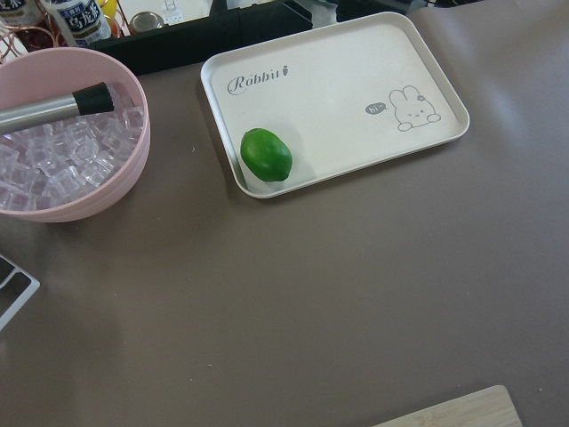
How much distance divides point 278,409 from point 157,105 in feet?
1.30

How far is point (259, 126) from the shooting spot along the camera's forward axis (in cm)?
52.9

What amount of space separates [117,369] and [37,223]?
19.6cm

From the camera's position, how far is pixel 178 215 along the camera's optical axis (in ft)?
1.58

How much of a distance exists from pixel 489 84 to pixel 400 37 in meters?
0.14

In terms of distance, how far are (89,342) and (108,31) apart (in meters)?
0.41

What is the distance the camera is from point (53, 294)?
444mm

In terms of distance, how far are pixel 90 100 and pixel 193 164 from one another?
13.1 cm

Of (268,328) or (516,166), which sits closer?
(268,328)

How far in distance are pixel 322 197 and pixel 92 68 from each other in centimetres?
29.7

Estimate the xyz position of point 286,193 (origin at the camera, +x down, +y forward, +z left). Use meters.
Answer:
(-0.027, 0.495, -0.002)

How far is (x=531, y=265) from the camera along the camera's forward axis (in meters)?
0.46

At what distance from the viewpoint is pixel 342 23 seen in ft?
1.93

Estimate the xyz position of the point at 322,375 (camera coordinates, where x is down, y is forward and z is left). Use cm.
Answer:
(16.1, 41.7, -3.8)

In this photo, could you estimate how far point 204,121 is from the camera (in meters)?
0.53

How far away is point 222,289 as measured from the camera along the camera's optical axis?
0.45m

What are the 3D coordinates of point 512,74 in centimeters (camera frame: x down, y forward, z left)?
(-19.6, 56.9, -31.4)

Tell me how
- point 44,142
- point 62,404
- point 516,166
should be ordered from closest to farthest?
point 62,404 < point 44,142 < point 516,166

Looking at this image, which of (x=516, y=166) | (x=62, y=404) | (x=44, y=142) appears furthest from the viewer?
(x=516, y=166)

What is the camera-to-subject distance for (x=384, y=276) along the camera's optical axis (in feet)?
1.50

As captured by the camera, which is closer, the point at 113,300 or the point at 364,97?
the point at 113,300

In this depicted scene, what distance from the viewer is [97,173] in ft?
1.39
